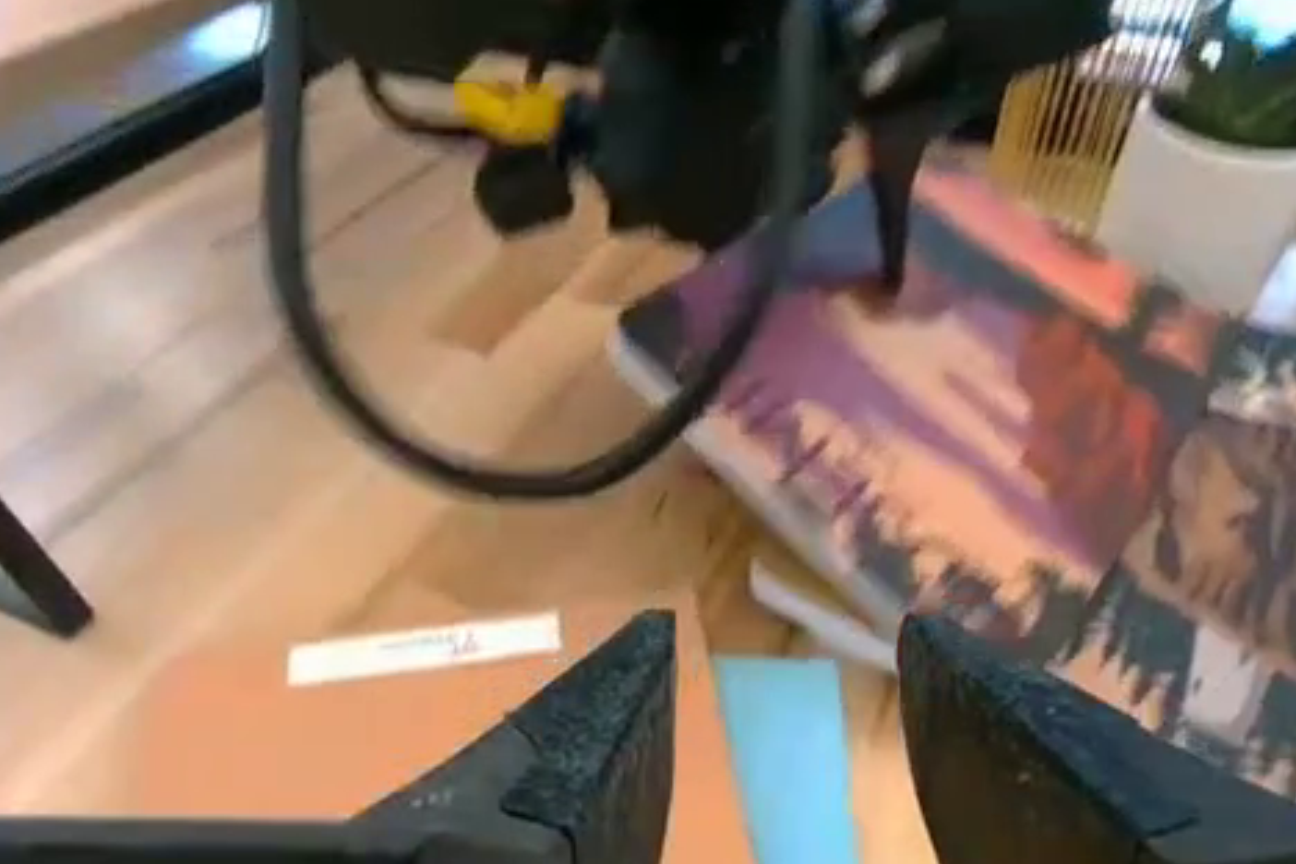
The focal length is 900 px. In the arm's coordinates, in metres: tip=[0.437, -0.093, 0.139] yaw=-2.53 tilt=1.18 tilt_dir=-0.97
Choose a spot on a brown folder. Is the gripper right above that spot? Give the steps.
Brown folder: pixel (427, 718)
Spot straight below the gripper: below the image
Error right in the image ≈ -0.081 m
Error up in the image ≈ 0.079 m
Image right, in the arm's axes = (cos(yaw), sin(yaw)) = (cos(-2.53), sin(-2.53)) = (-0.819, -0.574)
Image up, in the arm's axes = (-sin(yaw), cos(yaw)) = (0.574, -0.819)
Move = error right × image right + error up × image up = -0.081 × (-0.819, -0.574) + 0.079 × (0.574, -0.819) = (0.112, -0.018) m
Goal = tip + move = (0.437, -0.093) + (0.112, -0.018) = (0.549, -0.111) m
Length of the move = √(0.112² + (-0.018)²) = 0.113 m
Lined up (within 0.02 m)? 0.113 ≥ 0.02, so no
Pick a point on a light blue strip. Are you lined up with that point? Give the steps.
Light blue strip: pixel (790, 798)
Spot straight below the gripper: below the image
Error right in the image ≈ 0.020 m
Error up in the image ≈ 0.055 m
Image right, in the arm's axes = (cos(yaw), sin(yaw)) = (cos(-2.53), sin(-2.53)) = (-0.819, -0.574)
Image up, in the arm's axes = (-sin(yaw), cos(yaw)) = (0.574, -0.819)
Move = error right × image right + error up × image up = 0.020 × (-0.819, -0.574) + 0.055 × (0.574, -0.819) = (0.015, -0.057) m
Goal = tip + move = (0.437, -0.093) + (0.015, -0.057) = (0.452, -0.150) m
Length of the move = √(0.015² + (-0.057)²) = 0.059 m
Lined up (within 0.02 m)? 0.059 ≥ 0.02, so no
